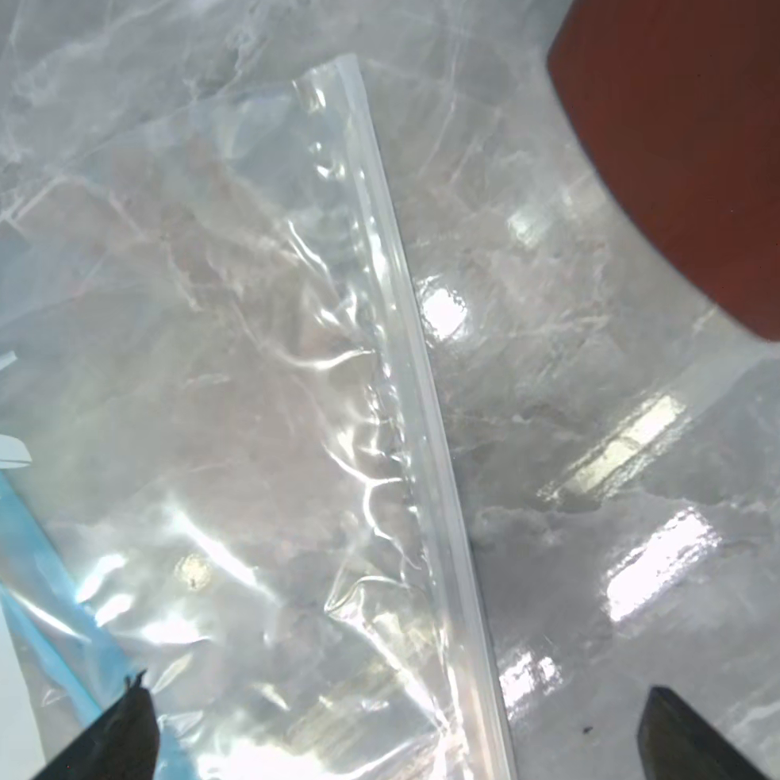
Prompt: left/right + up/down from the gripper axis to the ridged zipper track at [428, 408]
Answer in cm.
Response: Right 0.7 centimetres, then up 2.1 centimetres

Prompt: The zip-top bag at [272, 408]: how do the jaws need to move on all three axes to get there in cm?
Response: Left 3.9 centimetres, then up 1.8 centimetres, then forward 8.0 centimetres

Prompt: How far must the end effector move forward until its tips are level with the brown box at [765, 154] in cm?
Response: Approx. 4.4 centimetres

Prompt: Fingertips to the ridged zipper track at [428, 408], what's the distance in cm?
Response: Approx. 7.7 centimetres

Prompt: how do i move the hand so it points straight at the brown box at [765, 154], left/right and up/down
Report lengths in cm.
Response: Right 6.6 centimetres, then up 8.4 centimetres

